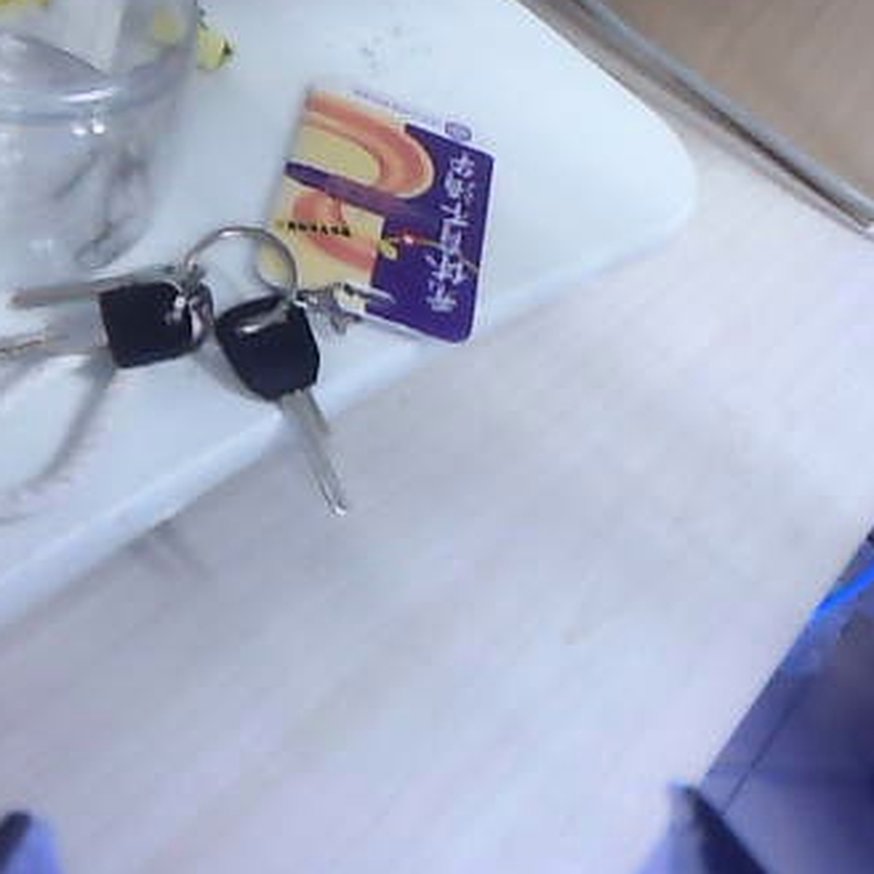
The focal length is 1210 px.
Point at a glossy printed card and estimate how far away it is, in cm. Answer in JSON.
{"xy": [385, 185], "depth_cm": 40.0}
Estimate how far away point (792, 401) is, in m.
0.509
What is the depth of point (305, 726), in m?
0.337
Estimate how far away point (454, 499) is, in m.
0.408
